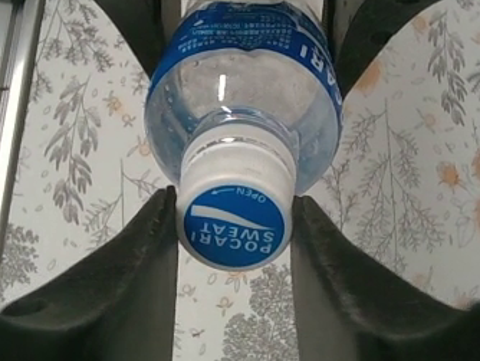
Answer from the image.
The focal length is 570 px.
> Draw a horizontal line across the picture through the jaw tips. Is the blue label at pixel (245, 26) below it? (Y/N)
N.
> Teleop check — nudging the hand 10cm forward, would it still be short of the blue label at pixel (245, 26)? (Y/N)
N.
